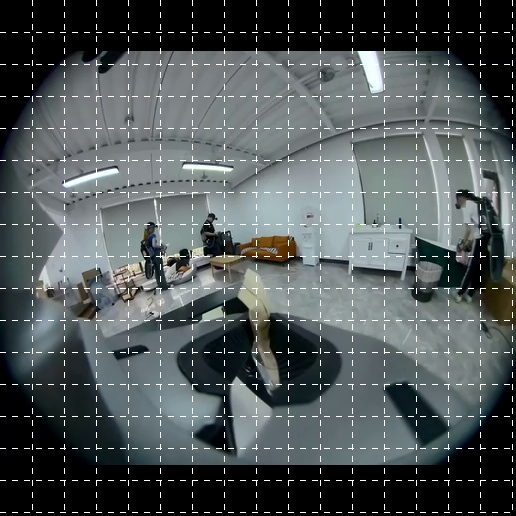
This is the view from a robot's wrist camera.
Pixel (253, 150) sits 8 ft from the camera.
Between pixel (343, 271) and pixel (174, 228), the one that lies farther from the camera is pixel (174, 228).
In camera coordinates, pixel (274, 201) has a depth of 11 ft.
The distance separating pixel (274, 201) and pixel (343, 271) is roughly 8 ft.
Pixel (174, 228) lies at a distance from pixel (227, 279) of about 8 ft.
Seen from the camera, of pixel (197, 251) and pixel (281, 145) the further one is pixel (197, 251).
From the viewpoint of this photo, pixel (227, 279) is 9 ft away.
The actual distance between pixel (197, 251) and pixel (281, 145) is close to 13 ft.
